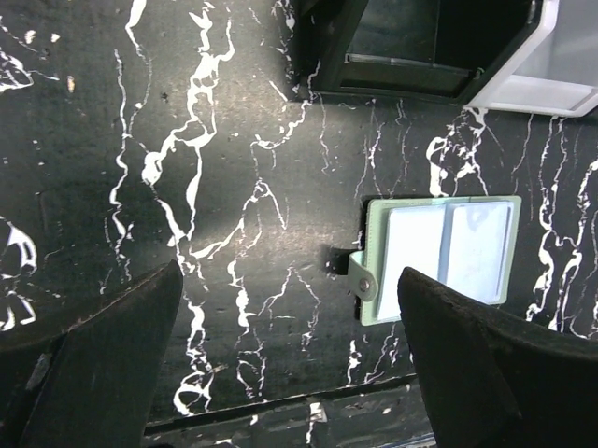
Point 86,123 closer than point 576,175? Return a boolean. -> true
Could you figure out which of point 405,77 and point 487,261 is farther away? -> Point 487,261 lies farther out.
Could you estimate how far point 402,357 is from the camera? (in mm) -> It's 329 millimetres away.
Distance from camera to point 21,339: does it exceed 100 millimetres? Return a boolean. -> false
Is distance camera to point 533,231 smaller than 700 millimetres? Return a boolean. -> true
